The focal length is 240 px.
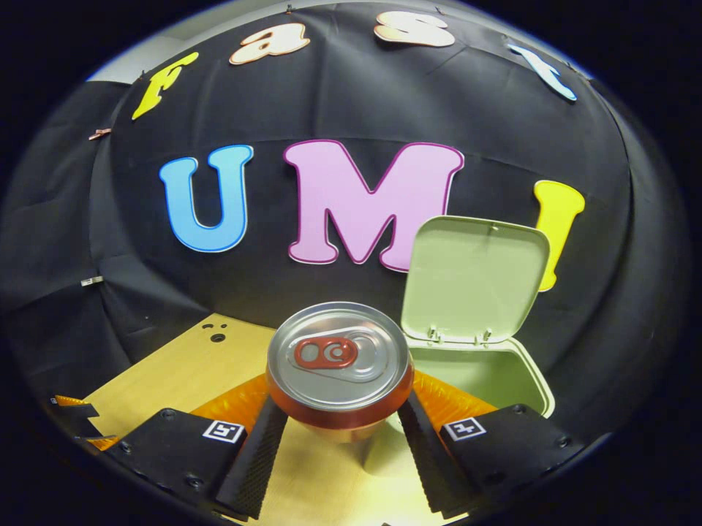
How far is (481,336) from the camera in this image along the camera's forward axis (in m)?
0.285

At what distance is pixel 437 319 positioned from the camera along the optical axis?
291 mm

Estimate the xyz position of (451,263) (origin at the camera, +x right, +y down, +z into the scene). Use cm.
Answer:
(11.9, 0.0, 26.1)

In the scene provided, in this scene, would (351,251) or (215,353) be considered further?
(215,353)

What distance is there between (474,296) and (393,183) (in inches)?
10.54

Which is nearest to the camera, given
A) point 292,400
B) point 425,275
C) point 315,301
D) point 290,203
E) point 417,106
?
point 292,400

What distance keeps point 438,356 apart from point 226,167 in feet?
1.955

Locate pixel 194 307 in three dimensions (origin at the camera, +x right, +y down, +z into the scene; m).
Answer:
(-0.609, 0.194, 0.754)

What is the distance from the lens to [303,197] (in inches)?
17.98

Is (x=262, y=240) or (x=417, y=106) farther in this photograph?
(x=262, y=240)

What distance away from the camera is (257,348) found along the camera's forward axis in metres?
0.638

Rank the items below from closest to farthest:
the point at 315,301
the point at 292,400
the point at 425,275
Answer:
1. the point at 292,400
2. the point at 425,275
3. the point at 315,301

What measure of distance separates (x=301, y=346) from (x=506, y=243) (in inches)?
10.26

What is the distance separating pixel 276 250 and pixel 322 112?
365 mm

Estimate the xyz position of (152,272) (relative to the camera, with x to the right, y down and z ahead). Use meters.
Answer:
(-0.748, 0.030, 0.653)

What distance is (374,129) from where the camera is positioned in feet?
1.226

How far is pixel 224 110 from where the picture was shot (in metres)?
0.377

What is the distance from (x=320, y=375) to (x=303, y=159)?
0.449m

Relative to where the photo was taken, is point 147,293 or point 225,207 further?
point 147,293

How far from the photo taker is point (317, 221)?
47.5 cm

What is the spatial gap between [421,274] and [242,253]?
0.460 metres

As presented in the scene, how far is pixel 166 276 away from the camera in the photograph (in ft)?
2.201

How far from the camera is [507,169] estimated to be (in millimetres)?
344
